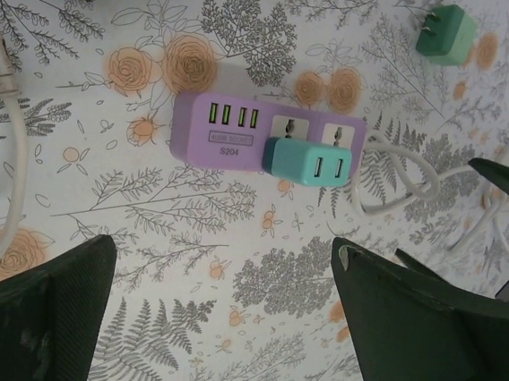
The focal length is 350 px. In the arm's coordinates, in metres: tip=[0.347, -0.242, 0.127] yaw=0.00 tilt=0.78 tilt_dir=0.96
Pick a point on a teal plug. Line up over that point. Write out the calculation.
Teal plug: at (306, 163)
Going straight down, the gripper lands at: (142, 189)
Gap right in the image ≈ 0.080 m
Gap up in the image ≈ 0.023 m
Image right, in the arm's axes = (cos(yaw), sin(yaw)) = (cos(0.00), sin(0.00)) = (1.000, 0.000)
Image up, in the arm's axes = (-sin(yaw), cos(yaw)) = (0.000, 1.000)
Move = gap right × image right + gap up × image up = 0.080 × (1.000, 0.000) + 0.023 × (0.000, 1.000) = (0.080, 0.023) m
New position = tip + move = (0.347, -0.242) + (0.080, 0.023) = (0.427, -0.219) m
Distance to move = √(0.080² + 0.023²) = 0.083 m
Lined up before moving (within 0.02 m)? 0.083 ≥ 0.02, so no
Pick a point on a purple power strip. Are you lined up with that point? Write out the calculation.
Purple power strip: at (220, 131)
Going straight down, the gripper lands at: (142, 189)
Gap right in the image ≈ 0.045 m
Gap up in the image ≈ 0.040 m
Image right, in the arm's axes = (cos(yaw), sin(yaw)) = (cos(0.00), sin(0.00)) = (1.000, 0.000)
Image up, in the arm's axes = (-sin(yaw), cos(yaw)) = (0.000, 1.000)
Move = gap right × image right + gap up × image up = 0.045 × (1.000, 0.000) + 0.040 × (0.000, 1.000) = (0.045, 0.040) m
New position = tip + move = (0.347, -0.242) + (0.045, 0.040) = (0.392, -0.202) m
Distance to move = √(0.045² + 0.040²) = 0.060 m
Lined up (within 0.02 m)? 0.060 ≥ 0.02, so no
